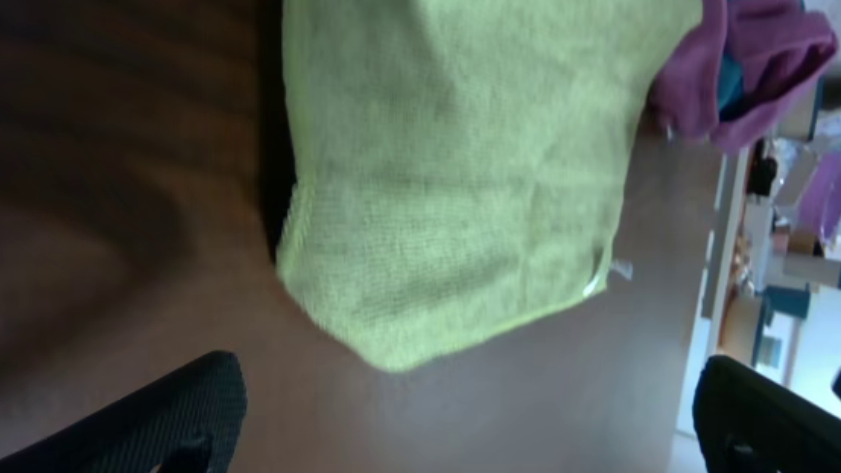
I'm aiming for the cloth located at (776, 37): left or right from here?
Should be right.

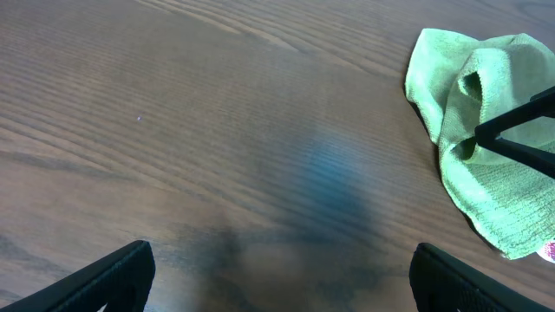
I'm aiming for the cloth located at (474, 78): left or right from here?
Should be right.

